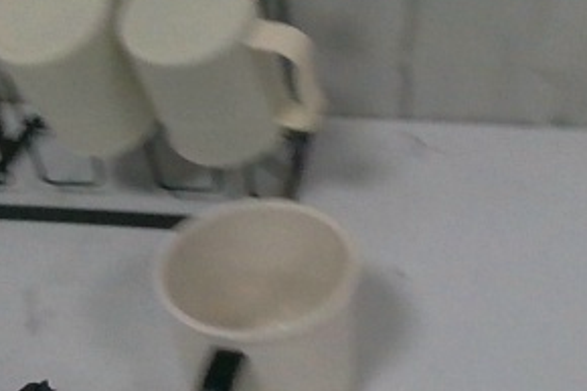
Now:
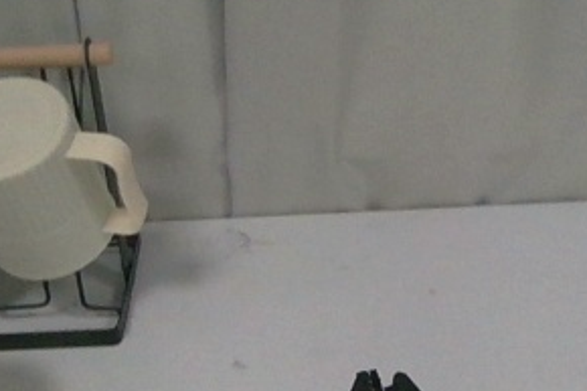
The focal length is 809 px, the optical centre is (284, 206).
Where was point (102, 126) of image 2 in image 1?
[283, 15]
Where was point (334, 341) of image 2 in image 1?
[500, 261]
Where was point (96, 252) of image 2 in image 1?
[266, 143]
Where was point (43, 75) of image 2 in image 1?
out of view
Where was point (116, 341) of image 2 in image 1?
hidden
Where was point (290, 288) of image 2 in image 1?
[460, 200]
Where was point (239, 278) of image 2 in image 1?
[408, 184]
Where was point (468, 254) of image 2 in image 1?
out of view
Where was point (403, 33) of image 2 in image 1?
out of view
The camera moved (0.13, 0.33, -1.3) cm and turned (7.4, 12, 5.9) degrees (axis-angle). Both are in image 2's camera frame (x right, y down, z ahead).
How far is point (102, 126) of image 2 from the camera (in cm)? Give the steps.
In image 1: (283, 15)
Lens distortion: small
Corrected for the turn = (283, 15) rotated by (-7.4, -12, -5.9) degrees = (98, 129)
Parallax in x = 98 - 102 = -4 px, too small to triangulate
Depth ≈ 50.8 cm
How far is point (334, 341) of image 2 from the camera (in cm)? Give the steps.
In image 1: (500, 261)
Lens distortion: small
Corrected for the turn = (500, 261) rotated by (-7.4, -12, -5.9) degrees = (337, 350)
Parallax in y = 350 - 341 = 9 px, too small to triangulate
Depth ≈ 52.2 cm
